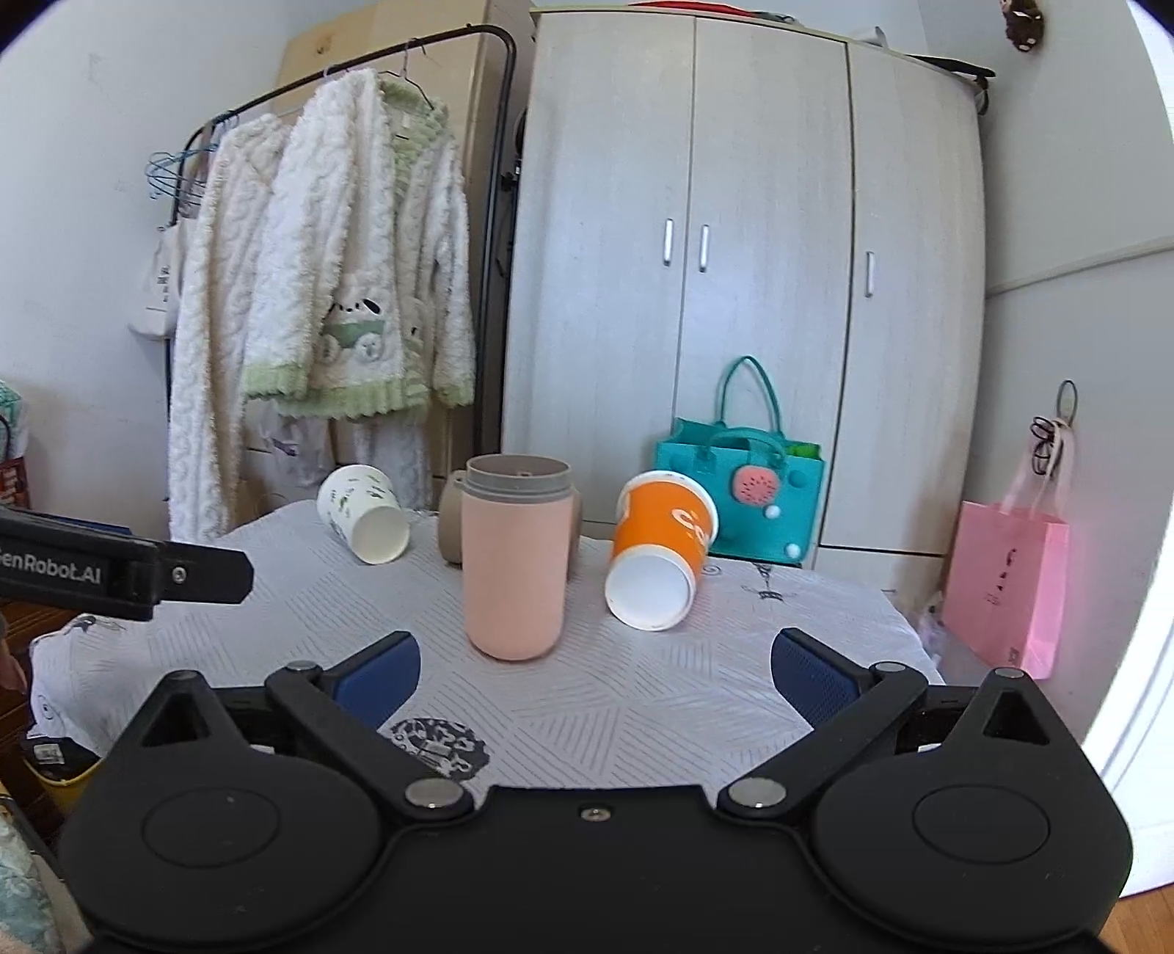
If a divider is placed between the orange paper cup at column 661, row 558 and the white leaf-print paper cup at column 364, row 522, on which side of it in the image does the orange paper cup at column 661, row 558 end up, right or left?

Right

If this photo were printed as a transparency, would the white leaf-print paper cup at column 364, row 522 appear on the right or left when viewed face-down?

Right

